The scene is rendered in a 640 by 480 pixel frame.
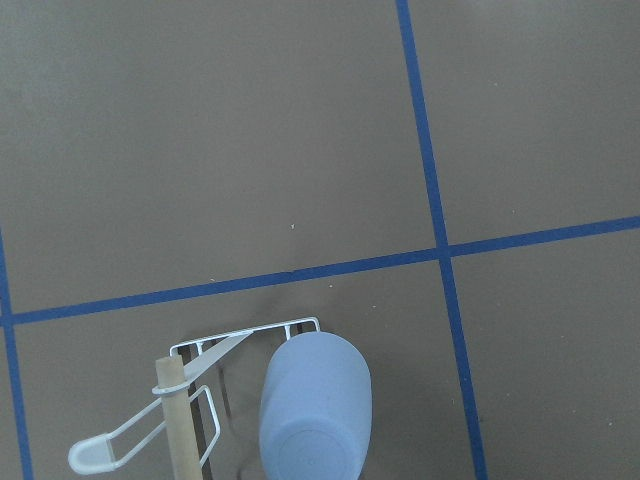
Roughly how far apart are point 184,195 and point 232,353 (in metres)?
0.15

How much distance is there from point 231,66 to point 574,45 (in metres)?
0.30

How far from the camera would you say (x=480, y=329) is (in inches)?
15.61

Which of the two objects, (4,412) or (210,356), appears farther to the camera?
(4,412)

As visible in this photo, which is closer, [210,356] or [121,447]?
[210,356]

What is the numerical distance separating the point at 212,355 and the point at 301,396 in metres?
0.08

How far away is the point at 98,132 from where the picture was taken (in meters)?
0.43

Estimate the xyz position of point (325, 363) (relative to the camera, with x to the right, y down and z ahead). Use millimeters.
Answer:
(3, 75, 285)

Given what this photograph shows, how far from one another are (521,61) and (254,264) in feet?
0.96

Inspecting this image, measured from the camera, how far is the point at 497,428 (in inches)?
15.46

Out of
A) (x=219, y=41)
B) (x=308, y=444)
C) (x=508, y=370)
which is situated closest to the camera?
(x=308, y=444)

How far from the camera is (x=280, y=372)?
0.29 meters

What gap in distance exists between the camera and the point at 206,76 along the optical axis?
16.61 inches

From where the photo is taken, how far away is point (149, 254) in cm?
42.1

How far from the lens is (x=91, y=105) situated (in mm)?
430

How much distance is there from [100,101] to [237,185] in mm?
152

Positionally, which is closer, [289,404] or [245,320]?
[289,404]

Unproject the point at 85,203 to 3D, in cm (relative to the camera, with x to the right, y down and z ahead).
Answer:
(-21.6, -3.5, 42.7)

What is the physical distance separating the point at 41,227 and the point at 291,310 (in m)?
0.24

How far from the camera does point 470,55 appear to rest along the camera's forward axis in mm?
404

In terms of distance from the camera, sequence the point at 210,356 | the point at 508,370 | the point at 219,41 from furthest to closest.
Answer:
the point at 219,41 > the point at 508,370 > the point at 210,356

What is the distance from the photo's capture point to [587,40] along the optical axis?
1.301ft

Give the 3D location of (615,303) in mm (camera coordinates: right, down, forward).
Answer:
(248, 52, 389)
